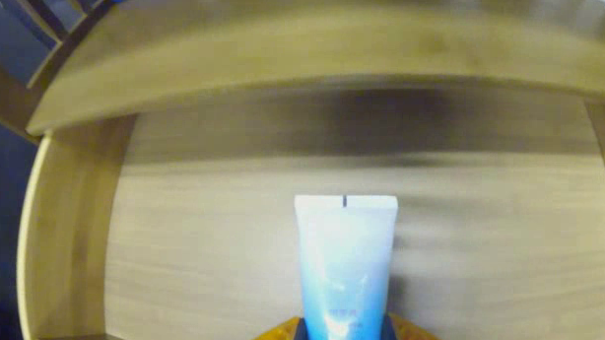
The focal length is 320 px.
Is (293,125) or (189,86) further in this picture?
(293,125)

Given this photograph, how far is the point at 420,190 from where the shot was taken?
0.714 feet

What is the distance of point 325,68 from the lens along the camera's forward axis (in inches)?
5.90

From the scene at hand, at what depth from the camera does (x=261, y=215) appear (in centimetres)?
23.5

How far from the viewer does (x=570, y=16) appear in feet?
0.49

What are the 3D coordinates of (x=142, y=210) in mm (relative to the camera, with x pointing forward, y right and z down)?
(259, -147, 38)

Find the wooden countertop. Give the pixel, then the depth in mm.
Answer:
(360, 24), 162 mm

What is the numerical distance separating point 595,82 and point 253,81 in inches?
7.81

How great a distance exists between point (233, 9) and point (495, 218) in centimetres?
25.7

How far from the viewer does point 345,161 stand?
0.24 meters

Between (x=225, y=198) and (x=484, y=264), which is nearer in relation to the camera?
(x=484, y=264)

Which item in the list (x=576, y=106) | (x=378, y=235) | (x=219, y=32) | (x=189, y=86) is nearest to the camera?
(x=378, y=235)

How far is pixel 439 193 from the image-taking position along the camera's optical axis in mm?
214

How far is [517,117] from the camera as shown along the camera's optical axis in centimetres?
22.5

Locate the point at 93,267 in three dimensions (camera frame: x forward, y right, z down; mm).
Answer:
(230, -198, 94)

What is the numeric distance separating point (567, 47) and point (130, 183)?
1.228 feet

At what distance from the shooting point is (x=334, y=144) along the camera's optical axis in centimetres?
24.6

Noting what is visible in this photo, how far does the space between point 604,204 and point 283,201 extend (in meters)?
0.28

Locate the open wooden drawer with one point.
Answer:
(64, 249)
